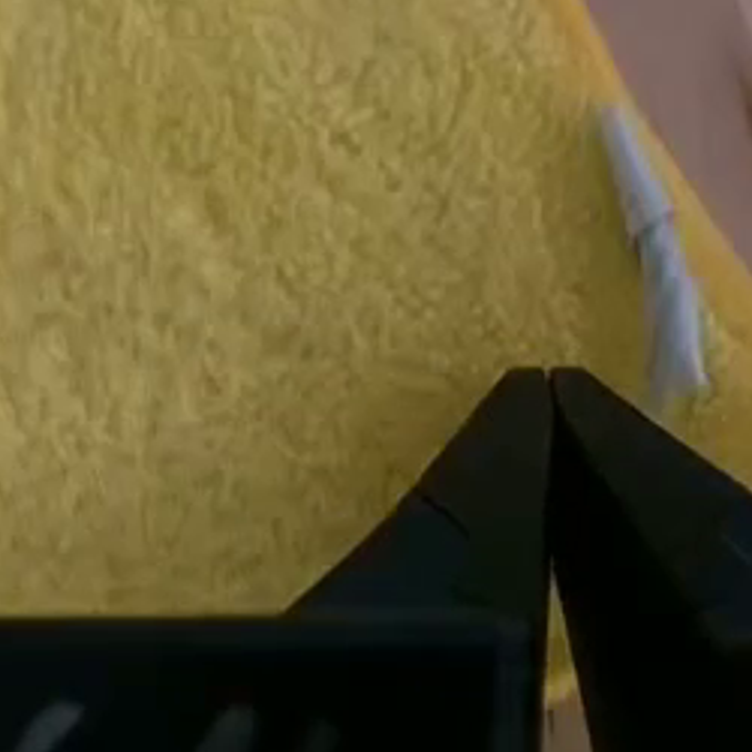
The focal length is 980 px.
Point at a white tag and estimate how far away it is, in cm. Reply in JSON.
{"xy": [654, 281], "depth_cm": 11.3}
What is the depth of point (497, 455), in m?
0.081
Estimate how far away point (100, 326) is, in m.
0.109
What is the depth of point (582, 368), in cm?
10.5
